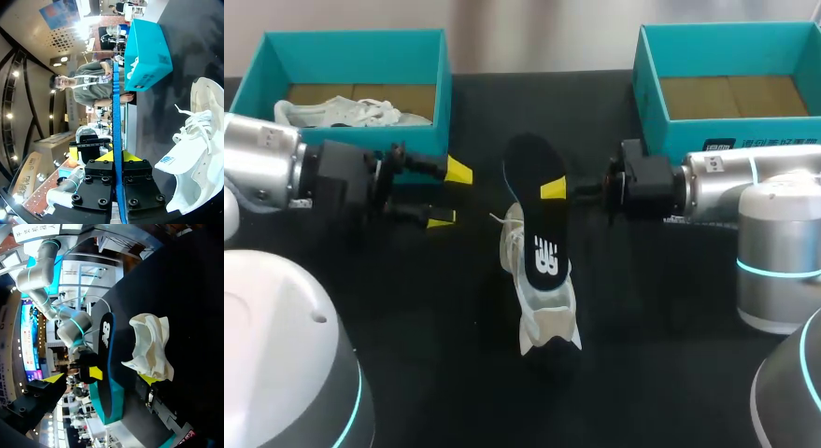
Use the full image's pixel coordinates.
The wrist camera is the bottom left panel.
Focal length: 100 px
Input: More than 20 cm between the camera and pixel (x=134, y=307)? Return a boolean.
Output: true
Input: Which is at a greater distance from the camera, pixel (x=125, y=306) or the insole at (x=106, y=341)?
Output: pixel (x=125, y=306)
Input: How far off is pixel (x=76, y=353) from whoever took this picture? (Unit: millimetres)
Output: approx. 368 mm
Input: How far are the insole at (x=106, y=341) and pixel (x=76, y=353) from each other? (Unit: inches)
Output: approx. 8.1 in
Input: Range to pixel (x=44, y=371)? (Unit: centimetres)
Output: approx. 531.3 cm
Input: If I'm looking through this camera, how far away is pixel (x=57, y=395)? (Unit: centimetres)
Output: approx. 7.2 cm
